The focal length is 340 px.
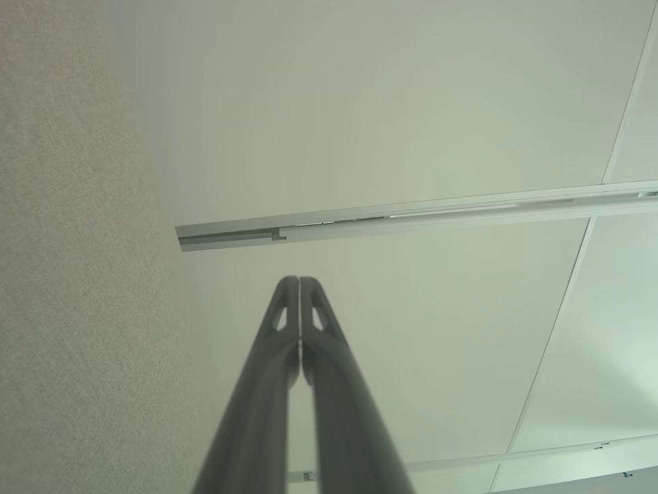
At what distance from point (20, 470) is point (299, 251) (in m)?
0.67

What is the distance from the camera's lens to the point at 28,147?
0.18 m

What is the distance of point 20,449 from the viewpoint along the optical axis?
0.15m

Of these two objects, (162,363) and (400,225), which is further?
(400,225)

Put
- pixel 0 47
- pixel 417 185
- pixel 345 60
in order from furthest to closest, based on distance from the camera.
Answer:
1. pixel 417 185
2. pixel 345 60
3. pixel 0 47

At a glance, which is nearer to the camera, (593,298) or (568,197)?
(568,197)

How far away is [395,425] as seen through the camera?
1089 mm

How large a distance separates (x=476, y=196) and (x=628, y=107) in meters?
0.36

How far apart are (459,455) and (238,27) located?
143.8 centimetres

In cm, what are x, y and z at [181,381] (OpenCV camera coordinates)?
(-15.9, 14.5, 34.3)

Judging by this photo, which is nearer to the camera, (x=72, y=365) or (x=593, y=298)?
(x=72, y=365)

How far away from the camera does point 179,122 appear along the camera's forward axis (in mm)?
649

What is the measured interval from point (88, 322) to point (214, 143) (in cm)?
53.7

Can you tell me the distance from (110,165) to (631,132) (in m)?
0.99

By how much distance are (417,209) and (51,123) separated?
0.70 meters

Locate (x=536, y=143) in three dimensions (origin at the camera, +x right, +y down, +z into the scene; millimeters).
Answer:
(444, -222, 750)

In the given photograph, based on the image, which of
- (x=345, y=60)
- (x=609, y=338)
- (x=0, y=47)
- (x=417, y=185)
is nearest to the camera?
(x=0, y=47)

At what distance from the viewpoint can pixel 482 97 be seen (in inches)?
27.53

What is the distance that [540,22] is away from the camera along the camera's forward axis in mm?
648

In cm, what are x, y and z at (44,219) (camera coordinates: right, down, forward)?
(-17.1, -1.7, 18.7)

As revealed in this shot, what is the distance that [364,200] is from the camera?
76.6cm

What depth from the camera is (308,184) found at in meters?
0.73

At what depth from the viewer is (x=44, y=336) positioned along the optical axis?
173 millimetres
